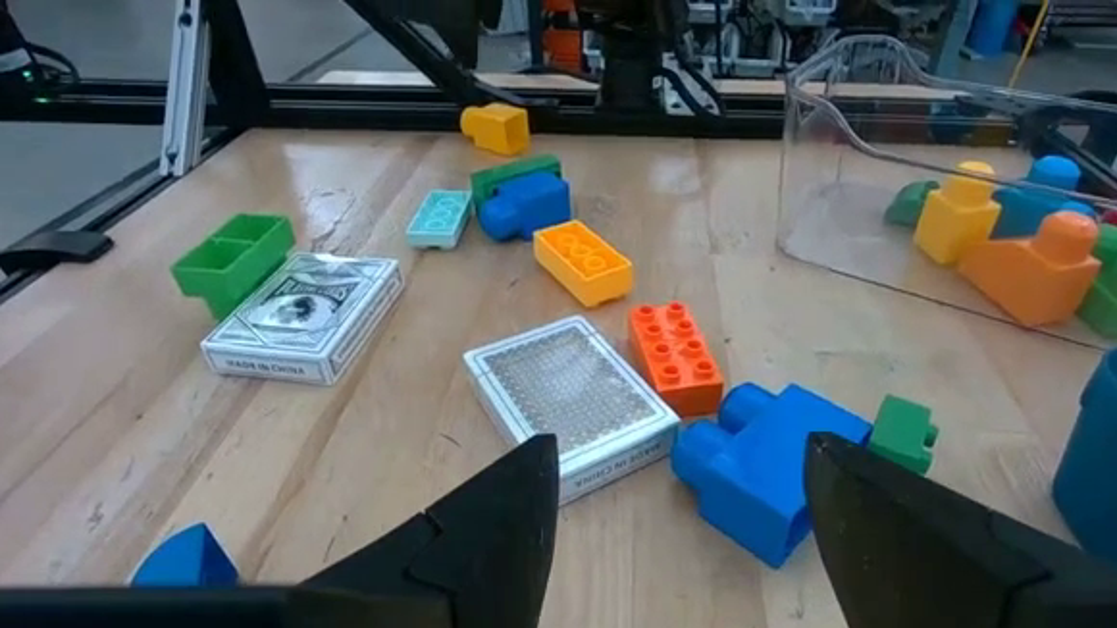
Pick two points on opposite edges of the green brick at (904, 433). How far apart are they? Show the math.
Real size ~ 2.5 cm
Edges: (874, 423), (932, 443)
Size in pixels = sqrt((932 - 874)**2 + (443 - 423)**2) = 61 px
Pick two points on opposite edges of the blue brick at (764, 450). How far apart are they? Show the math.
Real size ~ 6.8 cm
Edges: (716, 528), (802, 390)
Size in pixels = sqrt((802 - 716)**2 + (528 - 390)**2) = 163 px
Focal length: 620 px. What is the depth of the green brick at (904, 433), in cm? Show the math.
Depth = focal length * real size / size in pixels = 620 * 2.5 / 61 = 25.4 cm
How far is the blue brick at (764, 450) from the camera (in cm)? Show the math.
Depth = focal length * real size / size in pixels = 620 * 6.8 / 163 = 25.9 cm
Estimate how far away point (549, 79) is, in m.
0.676
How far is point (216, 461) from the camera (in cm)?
27.0
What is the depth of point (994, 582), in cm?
5.8
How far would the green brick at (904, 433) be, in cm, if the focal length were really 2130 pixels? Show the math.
Depth = focal length * real size / size in pixels = 2130 * 2.5 / 61 = 87.3 cm
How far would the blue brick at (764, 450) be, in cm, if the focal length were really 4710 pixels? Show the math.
Depth = focal length * real size / size in pixels = 4710 * 6.8 / 163 = 196.5 cm
